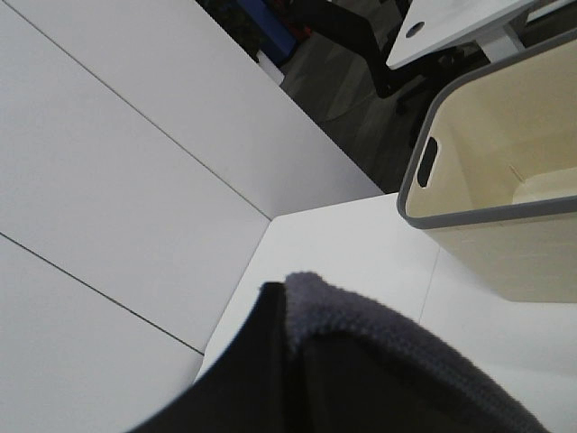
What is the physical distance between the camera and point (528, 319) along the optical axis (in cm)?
58.3

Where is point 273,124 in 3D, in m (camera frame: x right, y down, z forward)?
(-0.041, -0.227, 1.385)

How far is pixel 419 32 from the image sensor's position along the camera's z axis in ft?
4.565

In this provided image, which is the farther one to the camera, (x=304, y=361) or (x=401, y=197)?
(x=401, y=197)

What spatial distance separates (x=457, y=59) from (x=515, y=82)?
2.045 meters

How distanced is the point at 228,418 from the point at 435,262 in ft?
2.443

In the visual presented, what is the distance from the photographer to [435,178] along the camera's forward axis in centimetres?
62.6

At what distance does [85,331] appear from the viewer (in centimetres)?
97.0

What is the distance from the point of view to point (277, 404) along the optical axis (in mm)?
65

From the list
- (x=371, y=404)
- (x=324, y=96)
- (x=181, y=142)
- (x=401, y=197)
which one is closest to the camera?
(x=371, y=404)

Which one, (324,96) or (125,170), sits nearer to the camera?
(125,170)

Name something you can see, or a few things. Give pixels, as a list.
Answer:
- towel (379,346)
- bin (487,207)

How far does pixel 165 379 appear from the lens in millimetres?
1063

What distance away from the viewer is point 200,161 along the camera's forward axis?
120.2cm

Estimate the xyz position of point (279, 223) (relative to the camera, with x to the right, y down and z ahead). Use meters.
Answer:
(-0.020, 0.075, 1.264)

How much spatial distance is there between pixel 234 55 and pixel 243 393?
133.7cm

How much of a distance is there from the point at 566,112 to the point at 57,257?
966mm

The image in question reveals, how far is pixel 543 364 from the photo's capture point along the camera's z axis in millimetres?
537
